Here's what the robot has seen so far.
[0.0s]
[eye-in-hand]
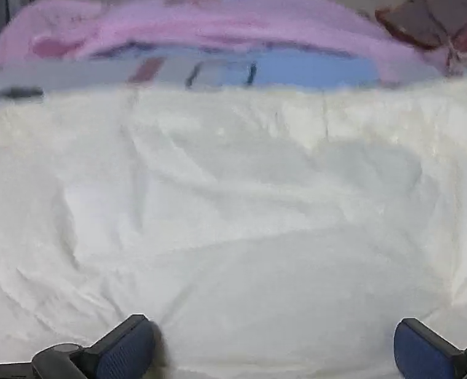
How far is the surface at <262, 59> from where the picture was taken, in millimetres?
494 millimeters
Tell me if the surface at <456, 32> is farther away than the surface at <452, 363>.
Yes
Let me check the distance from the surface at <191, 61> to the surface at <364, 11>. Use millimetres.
1428 millimeters
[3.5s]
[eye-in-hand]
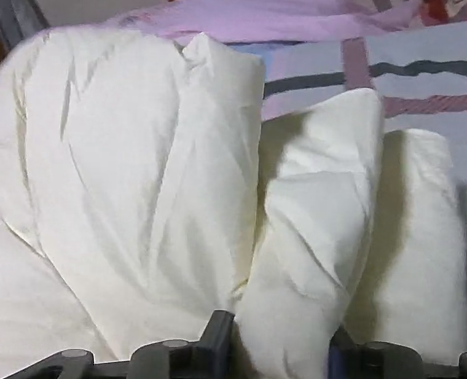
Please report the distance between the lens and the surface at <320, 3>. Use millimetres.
704 millimeters
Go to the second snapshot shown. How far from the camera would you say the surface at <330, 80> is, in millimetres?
411 millimeters
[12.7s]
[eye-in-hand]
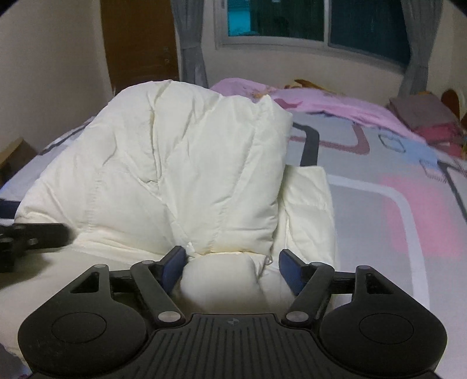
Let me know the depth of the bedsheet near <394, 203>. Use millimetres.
230 millimeters
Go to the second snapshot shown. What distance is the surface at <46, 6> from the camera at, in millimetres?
1818 millimeters
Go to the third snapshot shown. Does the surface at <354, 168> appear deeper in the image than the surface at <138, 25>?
No
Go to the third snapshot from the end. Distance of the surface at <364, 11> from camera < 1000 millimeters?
No
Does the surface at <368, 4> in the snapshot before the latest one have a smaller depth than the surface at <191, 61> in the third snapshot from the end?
No
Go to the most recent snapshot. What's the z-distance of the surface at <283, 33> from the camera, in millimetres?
1327 millimeters
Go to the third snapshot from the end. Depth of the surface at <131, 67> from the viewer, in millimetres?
499 millimeters
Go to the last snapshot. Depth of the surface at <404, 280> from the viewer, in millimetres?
148 millimeters
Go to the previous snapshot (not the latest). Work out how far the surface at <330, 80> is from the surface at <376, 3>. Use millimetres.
978 millimeters
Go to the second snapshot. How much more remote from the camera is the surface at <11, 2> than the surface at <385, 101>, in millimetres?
1320 millimeters
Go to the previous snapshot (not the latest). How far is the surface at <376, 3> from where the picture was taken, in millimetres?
1220 millimeters
